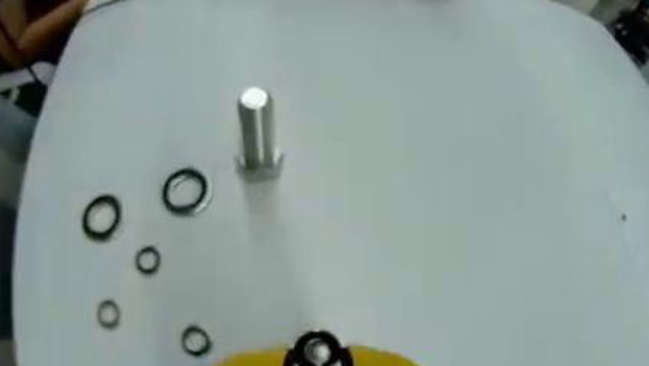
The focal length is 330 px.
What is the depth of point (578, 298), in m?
0.200
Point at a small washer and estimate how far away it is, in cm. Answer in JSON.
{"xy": [187, 175], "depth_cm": 22.1}
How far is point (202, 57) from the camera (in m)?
0.275
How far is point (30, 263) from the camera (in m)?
0.182
